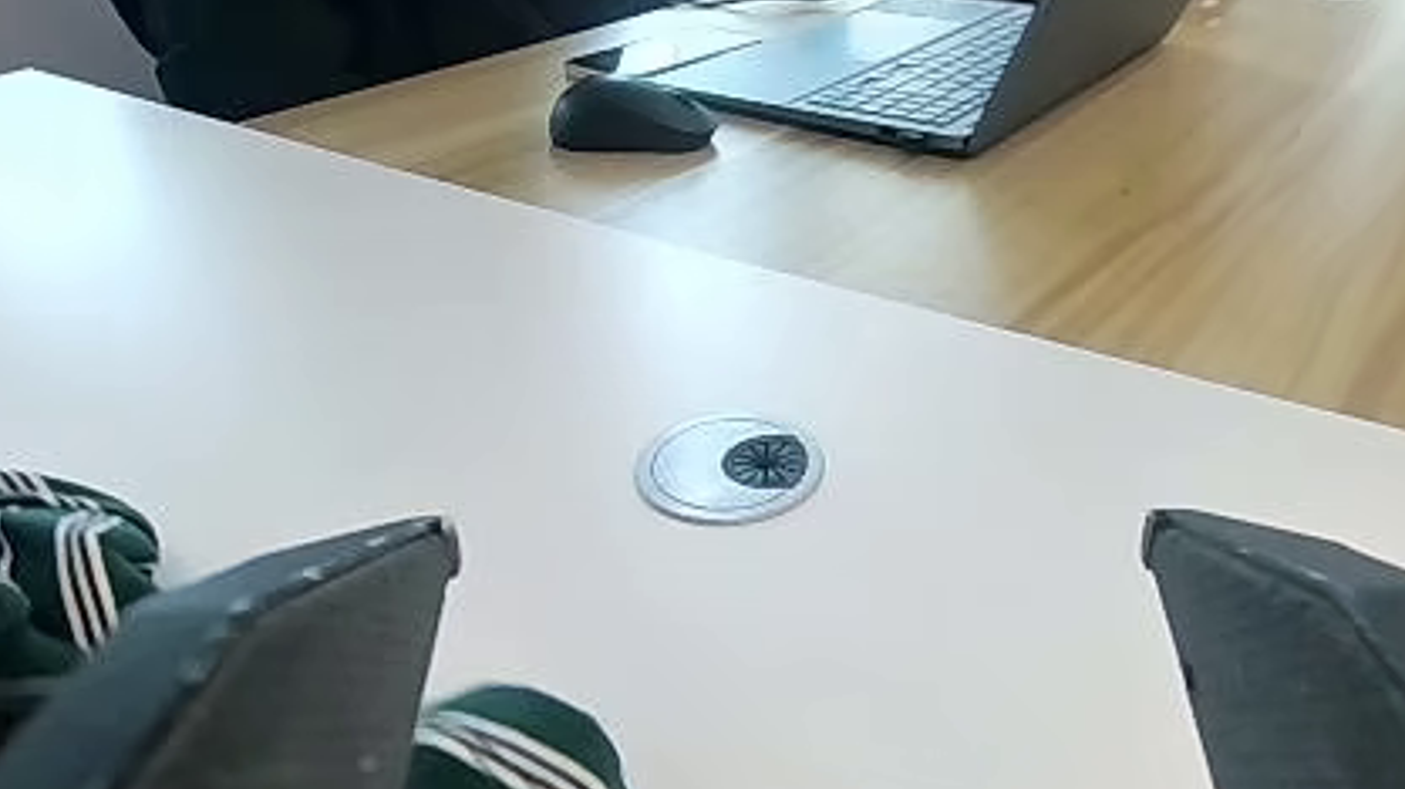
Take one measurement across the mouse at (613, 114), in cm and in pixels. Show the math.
True size ≈ 9.8 cm
Edge pixels: (550, 113), (712, 118)
Apparent size = sqrt((712 - 550)^2 + (118 - 113)^2) = 162 px
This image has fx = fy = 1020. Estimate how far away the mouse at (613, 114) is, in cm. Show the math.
Distance from the camera = focal length * true size / apparent size = 1020 * 9.8 / 162 = 61.7 cm
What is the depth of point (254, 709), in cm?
6.9
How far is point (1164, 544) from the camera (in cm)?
10.0
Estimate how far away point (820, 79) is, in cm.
70.0
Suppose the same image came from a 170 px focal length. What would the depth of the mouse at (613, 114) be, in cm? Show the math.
Distance from the camera = focal length * true size / apparent size = 170 * 9.8 / 162 = 10.3 cm
